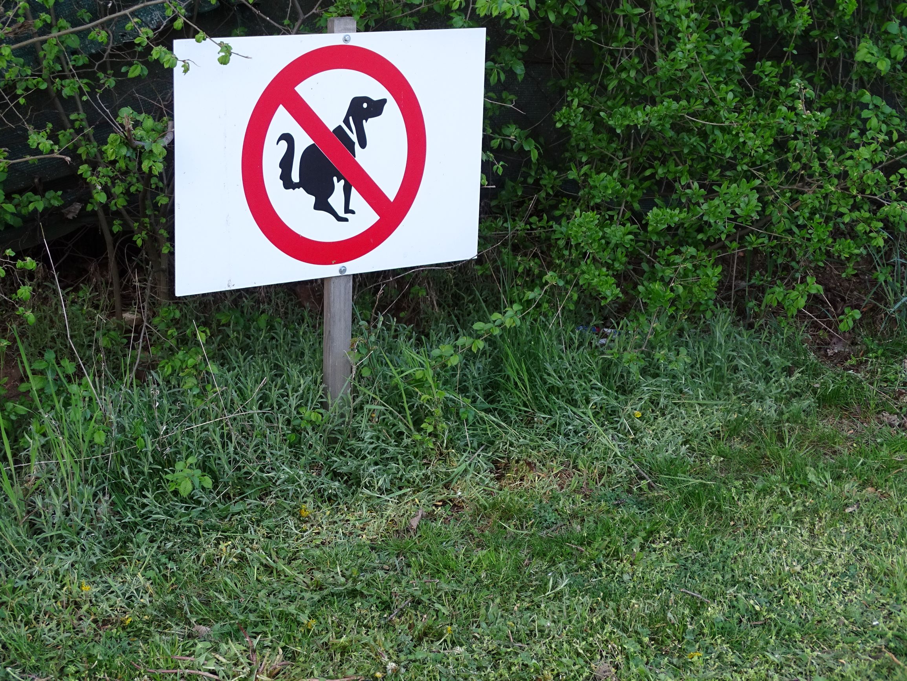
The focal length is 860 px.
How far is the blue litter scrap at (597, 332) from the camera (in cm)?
399.8
